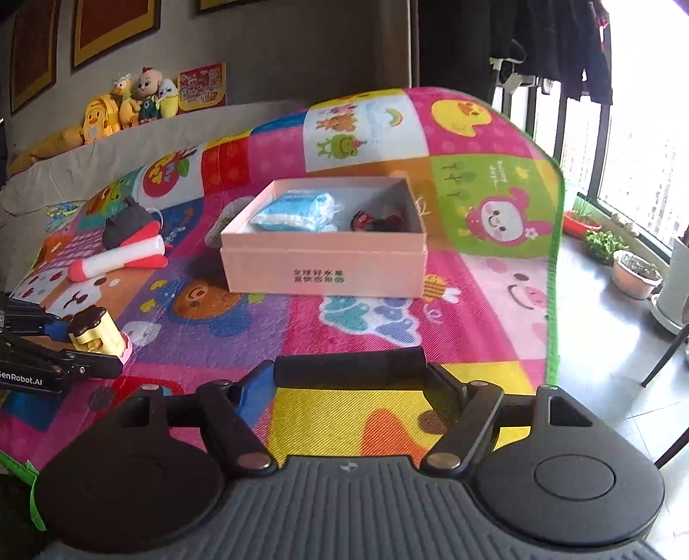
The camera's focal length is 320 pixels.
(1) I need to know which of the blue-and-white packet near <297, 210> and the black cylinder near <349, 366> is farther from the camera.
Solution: Measured from the camera, the farther of the blue-and-white packet near <297, 210> and the black cylinder near <349, 366> is the blue-and-white packet.
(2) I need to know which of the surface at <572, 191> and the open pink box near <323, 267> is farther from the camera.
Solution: Measured from the camera, the farther of the surface at <572, 191> and the open pink box near <323, 267> is the surface at <572, 191>.
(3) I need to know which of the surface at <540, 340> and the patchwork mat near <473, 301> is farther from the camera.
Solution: Measured from the camera, the farther of the surface at <540, 340> and the patchwork mat near <473, 301> is the patchwork mat near <473, 301>.
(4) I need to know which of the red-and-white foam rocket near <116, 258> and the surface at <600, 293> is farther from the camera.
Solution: Measured from the camera, the farther of the red-and-white foam rocket near <116, 258> and the surface at <600, 293> is the surface at <600, 293>.
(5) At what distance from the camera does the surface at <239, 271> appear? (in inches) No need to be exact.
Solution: The distance between the lens and the surface at <239, 271> is 12 in.
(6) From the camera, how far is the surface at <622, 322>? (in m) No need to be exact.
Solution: Measured from the camera, the surface at <622, 322> is 1.09 m away.
